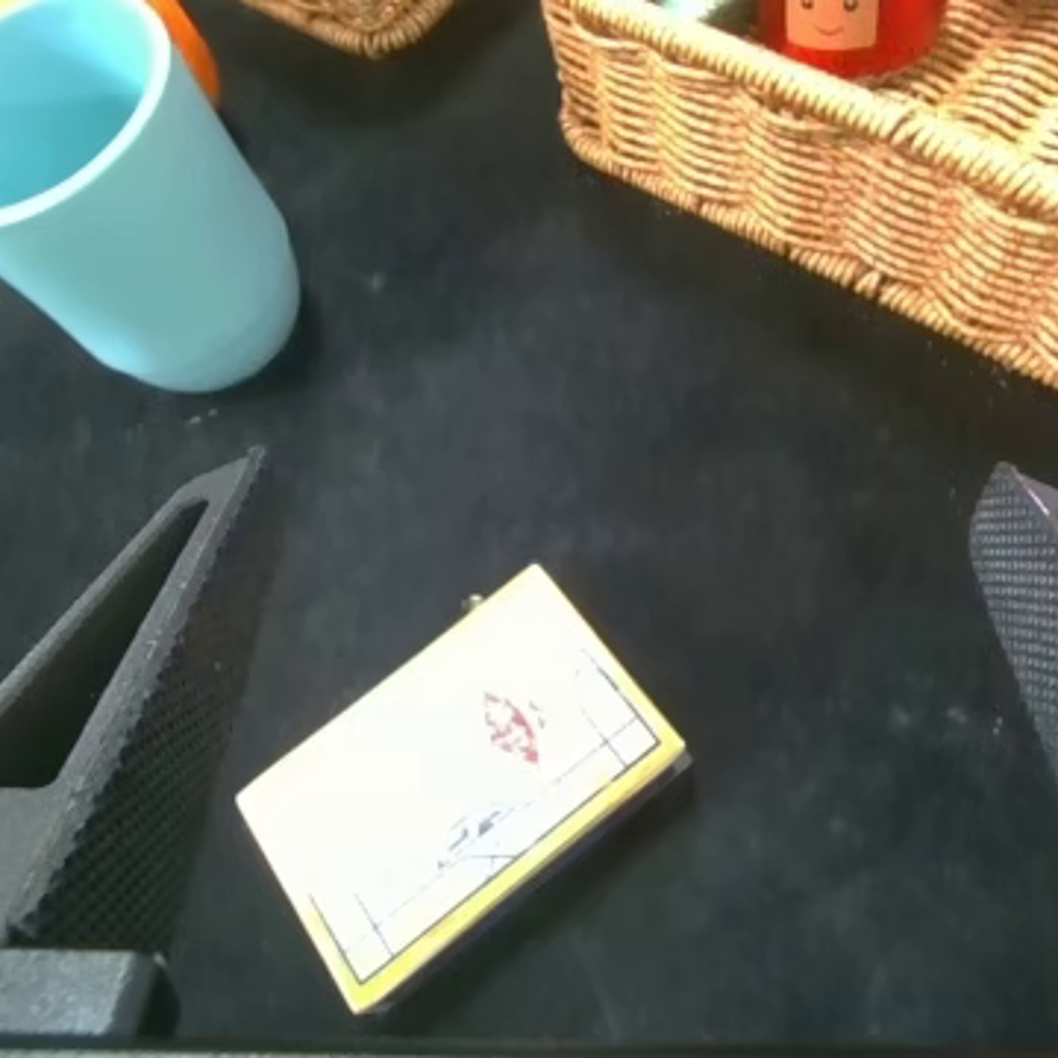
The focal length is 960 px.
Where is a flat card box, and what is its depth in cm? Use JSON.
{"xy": [465, 780], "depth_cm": 23.0}
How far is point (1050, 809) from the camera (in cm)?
21.5
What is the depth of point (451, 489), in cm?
28.2
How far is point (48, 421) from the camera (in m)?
0.326
